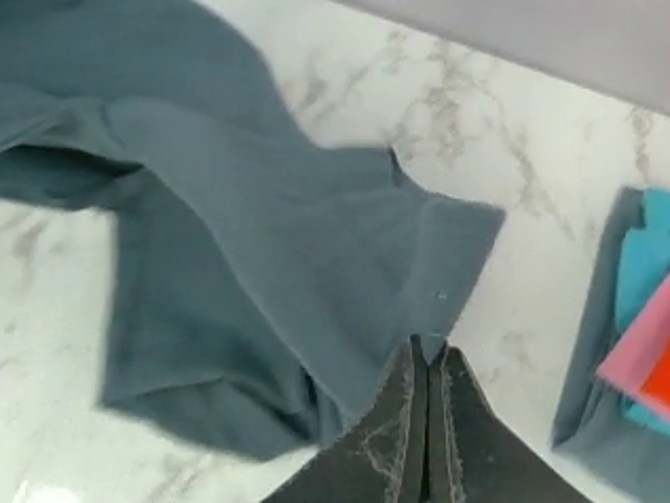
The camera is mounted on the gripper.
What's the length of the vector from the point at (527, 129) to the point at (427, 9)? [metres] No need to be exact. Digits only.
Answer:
0.12
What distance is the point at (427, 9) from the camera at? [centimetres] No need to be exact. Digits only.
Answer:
65
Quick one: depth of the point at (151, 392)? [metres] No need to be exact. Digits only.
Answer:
0.55
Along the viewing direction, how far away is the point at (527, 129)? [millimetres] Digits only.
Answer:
639
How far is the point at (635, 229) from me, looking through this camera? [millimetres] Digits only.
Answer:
564
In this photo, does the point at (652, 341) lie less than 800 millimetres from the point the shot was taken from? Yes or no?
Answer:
yes
